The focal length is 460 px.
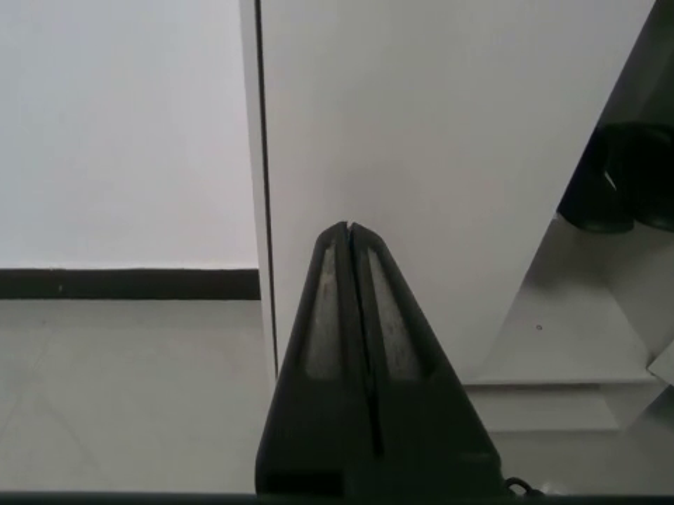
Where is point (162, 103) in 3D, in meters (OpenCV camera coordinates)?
(-0.228, -0.194, 0.591)

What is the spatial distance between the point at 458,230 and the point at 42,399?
65.0 cm

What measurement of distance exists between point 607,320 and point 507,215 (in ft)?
1.242

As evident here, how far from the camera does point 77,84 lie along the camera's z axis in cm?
56.7

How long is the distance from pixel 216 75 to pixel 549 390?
65.4cm

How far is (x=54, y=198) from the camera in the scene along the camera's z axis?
26.53 inches

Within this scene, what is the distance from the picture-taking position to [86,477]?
58.7cm

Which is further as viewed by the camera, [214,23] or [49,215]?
[49,215]

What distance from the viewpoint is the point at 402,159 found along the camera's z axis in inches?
13.58

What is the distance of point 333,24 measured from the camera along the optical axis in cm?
27.5

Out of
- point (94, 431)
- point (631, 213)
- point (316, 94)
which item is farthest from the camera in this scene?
point (94, 431)

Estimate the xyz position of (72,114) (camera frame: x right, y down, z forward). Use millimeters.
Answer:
(-350, -183, 592)

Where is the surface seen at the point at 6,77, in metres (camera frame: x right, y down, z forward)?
(-0.414, -0.219, 0.555)

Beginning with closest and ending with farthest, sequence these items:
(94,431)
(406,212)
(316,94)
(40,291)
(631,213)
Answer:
1. (316,94)
2. (406,212)
3. (631,213)
4. (94,431)
5. (40,291)

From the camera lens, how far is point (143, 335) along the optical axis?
75.8 cm

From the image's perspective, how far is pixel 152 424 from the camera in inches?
25.55

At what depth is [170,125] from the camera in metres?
0.612

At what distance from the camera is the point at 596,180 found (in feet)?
1.696

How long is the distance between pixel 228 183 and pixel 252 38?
0.423 metres

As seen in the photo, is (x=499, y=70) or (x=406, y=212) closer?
(x=499, y=70)

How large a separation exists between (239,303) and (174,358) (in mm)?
149

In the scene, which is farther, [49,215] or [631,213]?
[49,215]

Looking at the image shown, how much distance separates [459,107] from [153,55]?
407mm
